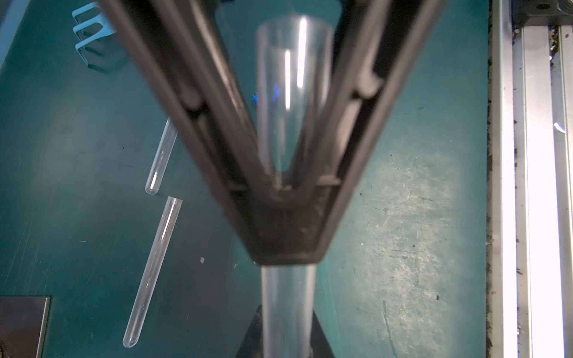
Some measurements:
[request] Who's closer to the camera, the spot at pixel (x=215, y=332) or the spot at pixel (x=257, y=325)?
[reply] the spot at pixel (x=257, y=325)
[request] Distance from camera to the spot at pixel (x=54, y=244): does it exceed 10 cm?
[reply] yes
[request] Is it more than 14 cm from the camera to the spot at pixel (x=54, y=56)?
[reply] yes
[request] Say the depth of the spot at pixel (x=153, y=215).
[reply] about 23.0 cm
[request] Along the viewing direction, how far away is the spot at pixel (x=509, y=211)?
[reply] about 17.6 cm
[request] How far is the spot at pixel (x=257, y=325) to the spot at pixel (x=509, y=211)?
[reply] about 23.3 cm
